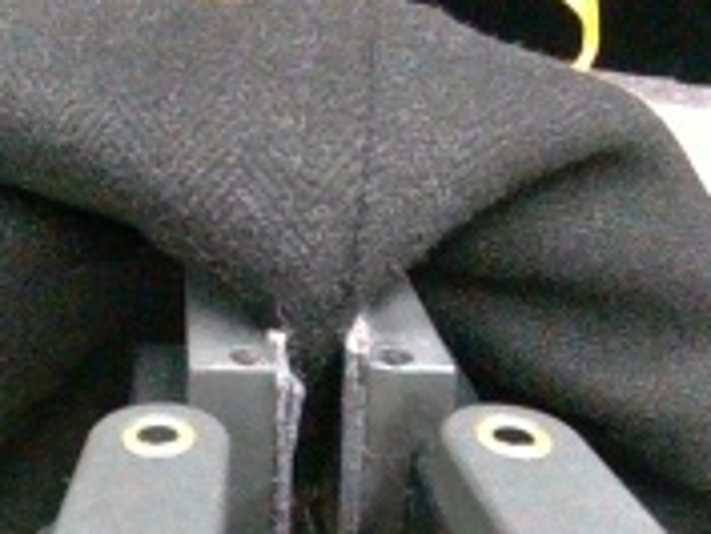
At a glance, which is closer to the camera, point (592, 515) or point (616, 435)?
point (592, 515)

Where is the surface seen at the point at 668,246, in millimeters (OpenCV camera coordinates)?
(33, -2, 100)

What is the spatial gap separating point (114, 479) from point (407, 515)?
3.1 cm

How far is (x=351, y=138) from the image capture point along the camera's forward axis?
87mm

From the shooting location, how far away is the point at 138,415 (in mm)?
75

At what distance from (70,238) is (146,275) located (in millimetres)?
15

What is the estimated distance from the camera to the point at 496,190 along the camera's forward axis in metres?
0.091

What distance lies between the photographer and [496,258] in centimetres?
9.8

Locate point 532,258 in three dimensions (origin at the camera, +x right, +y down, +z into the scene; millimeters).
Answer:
(18, -1, 97)

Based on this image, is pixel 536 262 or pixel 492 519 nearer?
pixel 492 519

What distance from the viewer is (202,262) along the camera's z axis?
85 mm

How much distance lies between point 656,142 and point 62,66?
0.064 metres

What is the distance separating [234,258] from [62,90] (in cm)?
2.4

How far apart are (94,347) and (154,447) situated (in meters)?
0.041

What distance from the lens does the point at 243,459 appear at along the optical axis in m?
0.082

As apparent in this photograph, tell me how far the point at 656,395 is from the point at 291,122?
5.0cm

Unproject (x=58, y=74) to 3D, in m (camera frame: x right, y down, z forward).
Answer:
(-0.030, -0.019, 0.083)

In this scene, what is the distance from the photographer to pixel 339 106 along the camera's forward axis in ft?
0.292

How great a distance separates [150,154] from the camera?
0.081m

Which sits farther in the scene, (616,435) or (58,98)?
(616,435)

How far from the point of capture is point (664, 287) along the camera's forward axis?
100 millimetres
